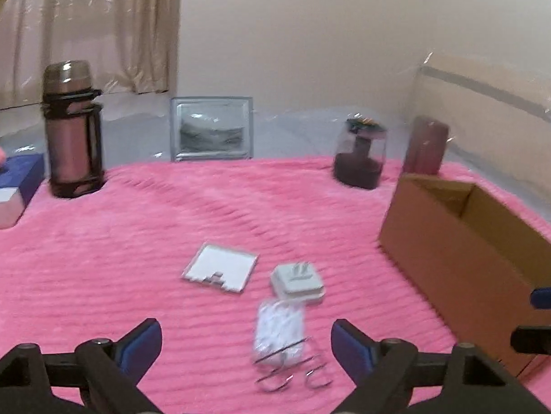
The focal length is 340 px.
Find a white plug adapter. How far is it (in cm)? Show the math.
Location: (297, 281)
Edges: (271, 285), (322, 280)
Size in pixels = sqrt((322 - 271)^2 + (285 - 280)^2) = 51 px
True size ≈ 6.9 cm
Distance = focal length * true size / size in pixels = 340 * 6.9 / 51 = 46.0 cm
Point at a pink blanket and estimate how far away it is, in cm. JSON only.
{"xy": [74, 271], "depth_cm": 45.5}
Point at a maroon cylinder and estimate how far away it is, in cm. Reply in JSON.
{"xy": [426, 145], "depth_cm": 80.7}
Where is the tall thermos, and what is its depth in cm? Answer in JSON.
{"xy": [73, 132], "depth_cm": 59.8}
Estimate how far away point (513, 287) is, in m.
0.295
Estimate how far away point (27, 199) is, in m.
0.609
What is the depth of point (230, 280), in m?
0.468
